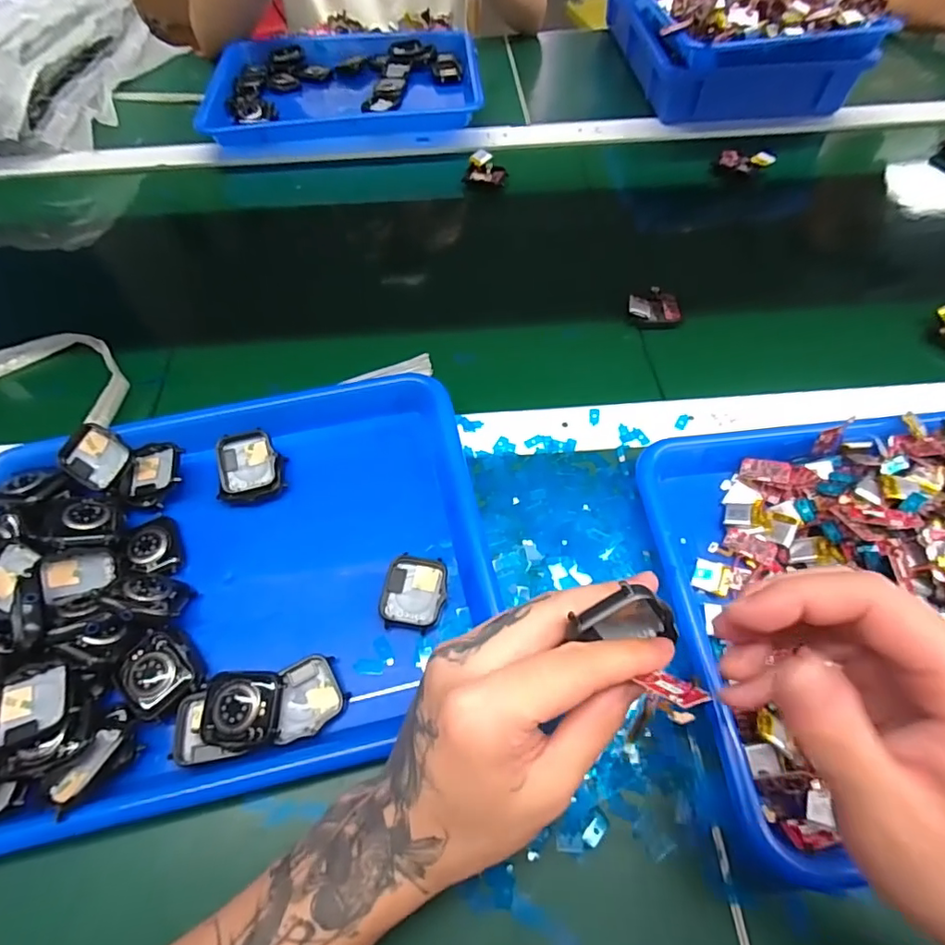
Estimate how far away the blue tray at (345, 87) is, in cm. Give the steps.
Opposite edges: (201, 102), (481, 80)
Physical size ≈ 36.4 cm
Size in pixels = √((481 − 201)² + (102 − 80)²) = 281 px
Focal length ≈ 520 px
Distance from the camera = focal length × physical size / size in pixels = 520 × 36.4 / 281 = 67.4 cm
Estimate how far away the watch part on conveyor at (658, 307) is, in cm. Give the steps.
Opposite edges: (627, 309), (681, 309)
Physical size ≈ 4.8 cm
Size in pixels = 681 − 627 = 54 px
Distance from the camera = focal length × physical size / size in pixels = 520 × 4.8 / 54 = 46.2 cm
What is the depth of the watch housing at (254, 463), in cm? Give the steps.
Opposite edges: (249, 432), (249, 504)
Physical size ≈ 5.2 cm
Size in pixels = 504 − 432 = 72 px
Distance from the camera = focal length × physical size / size in pixels = 520 × 5.2 / 72 = 37.6 cm
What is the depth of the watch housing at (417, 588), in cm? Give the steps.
Opposite edges: (413, 556), (413, 628)
Physical size ≈ 4.6 cm
Size in pixels = 628 − 556 = 72 px
Distance from the camera = focal length × physical size / size in pixels = 520 × 4.6 / 72 = 33.2 cm
